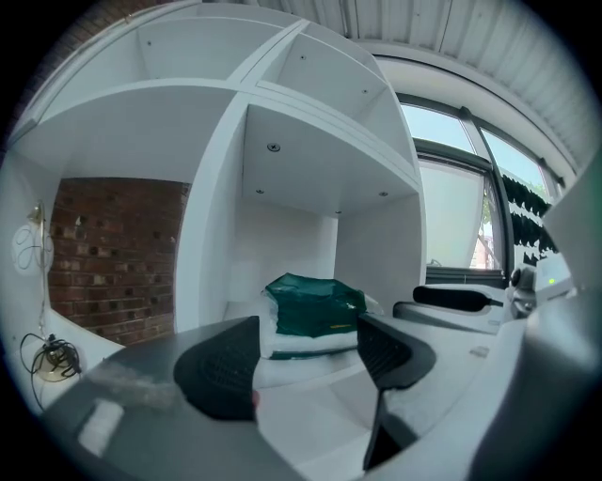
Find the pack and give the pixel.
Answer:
[316,315]

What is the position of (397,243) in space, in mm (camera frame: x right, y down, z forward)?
(156, 2, 213)

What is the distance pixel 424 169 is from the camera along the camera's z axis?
741 mm

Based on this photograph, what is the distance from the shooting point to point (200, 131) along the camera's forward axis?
12.3 centimetres

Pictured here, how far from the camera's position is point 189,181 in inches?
10.11

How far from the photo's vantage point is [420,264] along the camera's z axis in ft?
0.559

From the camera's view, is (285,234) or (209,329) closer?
(209,329)

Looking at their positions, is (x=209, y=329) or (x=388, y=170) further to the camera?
(x=388, y=170)

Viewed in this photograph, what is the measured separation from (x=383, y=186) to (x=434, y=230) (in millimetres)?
976

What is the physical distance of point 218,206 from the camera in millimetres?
97

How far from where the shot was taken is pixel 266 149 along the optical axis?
14.3 centimetres

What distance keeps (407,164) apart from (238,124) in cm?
23.4

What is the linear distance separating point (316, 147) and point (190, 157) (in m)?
0.204

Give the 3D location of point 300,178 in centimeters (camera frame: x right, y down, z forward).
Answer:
(-0.6, -9.7, 20.4)

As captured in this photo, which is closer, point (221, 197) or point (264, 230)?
point (221, 197)

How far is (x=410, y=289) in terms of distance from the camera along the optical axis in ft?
0.586

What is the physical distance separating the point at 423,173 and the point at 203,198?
3.934 feet

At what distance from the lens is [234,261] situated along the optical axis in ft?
0.931
